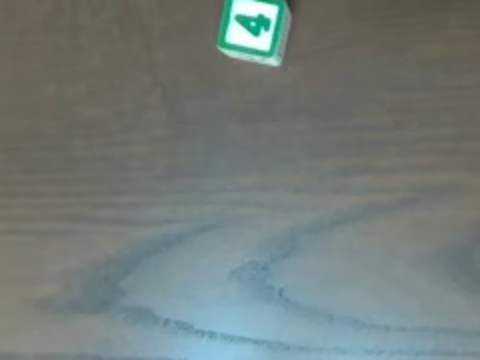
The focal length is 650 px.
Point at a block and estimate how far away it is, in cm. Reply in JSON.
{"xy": [257, 15], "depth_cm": 31.7}
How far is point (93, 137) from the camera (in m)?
0.363
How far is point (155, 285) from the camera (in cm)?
37.0
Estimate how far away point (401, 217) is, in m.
0.354
